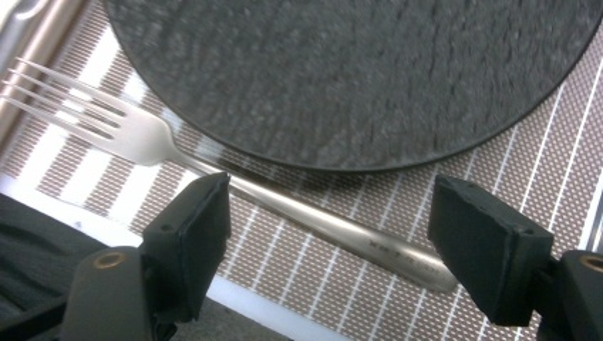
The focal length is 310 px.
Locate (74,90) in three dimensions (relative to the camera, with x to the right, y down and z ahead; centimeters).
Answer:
(-10.4, -3.7, 14.1)

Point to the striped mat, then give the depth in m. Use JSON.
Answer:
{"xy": [498, 176], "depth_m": 0.129}

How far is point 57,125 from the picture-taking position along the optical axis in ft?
0.46

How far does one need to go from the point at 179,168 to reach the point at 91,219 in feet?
0.15

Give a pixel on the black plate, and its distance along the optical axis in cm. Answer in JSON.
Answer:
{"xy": [356, 70], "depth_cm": 12.7}

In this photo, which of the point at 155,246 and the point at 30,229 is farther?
the point at 30,229

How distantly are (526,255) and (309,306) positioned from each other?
3.30 inches

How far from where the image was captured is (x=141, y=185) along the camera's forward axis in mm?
137

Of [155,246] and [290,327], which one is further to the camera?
[290,327]

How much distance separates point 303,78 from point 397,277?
89mm

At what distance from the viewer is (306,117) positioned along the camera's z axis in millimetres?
120

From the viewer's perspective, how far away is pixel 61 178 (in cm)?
13.8

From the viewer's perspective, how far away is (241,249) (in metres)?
0.13

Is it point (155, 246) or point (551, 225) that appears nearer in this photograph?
point (155, 246)

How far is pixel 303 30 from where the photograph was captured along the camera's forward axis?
13.3 centimetres

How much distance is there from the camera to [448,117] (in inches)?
4.55

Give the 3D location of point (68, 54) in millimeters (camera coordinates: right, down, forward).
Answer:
(-110, -55, 145)

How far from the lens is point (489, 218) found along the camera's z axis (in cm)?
6.9

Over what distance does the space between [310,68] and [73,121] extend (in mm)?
110
